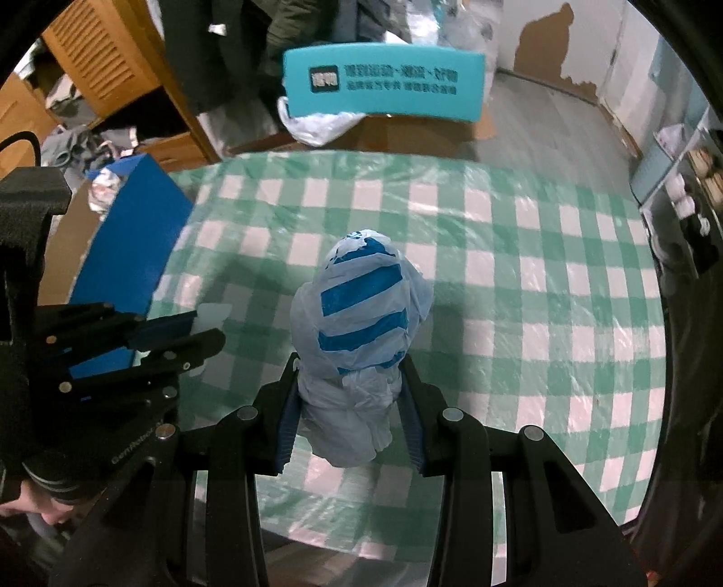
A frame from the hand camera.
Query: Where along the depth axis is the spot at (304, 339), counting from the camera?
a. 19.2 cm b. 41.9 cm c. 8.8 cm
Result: c
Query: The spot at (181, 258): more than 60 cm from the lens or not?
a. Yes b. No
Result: b
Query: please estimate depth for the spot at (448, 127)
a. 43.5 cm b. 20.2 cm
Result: a
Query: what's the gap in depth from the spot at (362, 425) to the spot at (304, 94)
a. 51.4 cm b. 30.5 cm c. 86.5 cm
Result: b
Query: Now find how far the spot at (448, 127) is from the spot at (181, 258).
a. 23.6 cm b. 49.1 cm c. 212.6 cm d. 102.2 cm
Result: b
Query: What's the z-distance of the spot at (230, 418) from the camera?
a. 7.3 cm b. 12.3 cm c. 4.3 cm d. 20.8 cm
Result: a
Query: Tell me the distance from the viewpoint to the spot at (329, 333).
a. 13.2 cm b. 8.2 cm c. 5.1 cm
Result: b
